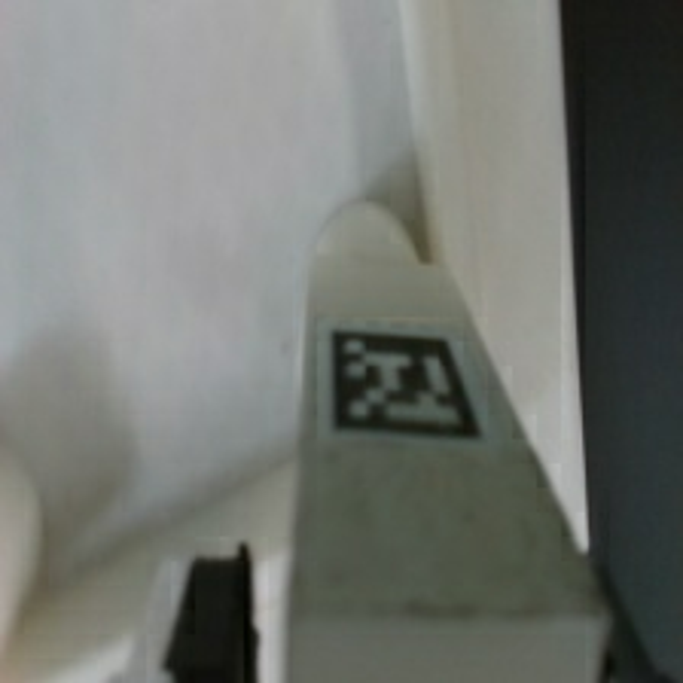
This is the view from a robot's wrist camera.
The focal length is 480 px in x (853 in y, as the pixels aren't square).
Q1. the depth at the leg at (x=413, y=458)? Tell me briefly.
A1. Looks like 0.066 metres.

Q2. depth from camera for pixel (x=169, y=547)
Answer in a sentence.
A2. I'd estimate 0.136 metres.

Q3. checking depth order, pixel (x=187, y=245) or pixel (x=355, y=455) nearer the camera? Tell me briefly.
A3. Pixel (x=355, y=455), by the look of it.

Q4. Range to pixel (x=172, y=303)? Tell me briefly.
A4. 0.130 metres, roughly.

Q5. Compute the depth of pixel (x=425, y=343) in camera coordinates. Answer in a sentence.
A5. It's 0.089 metres away.

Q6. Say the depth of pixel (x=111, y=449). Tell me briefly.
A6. Roughly 0.137 metres from the viewpoint.

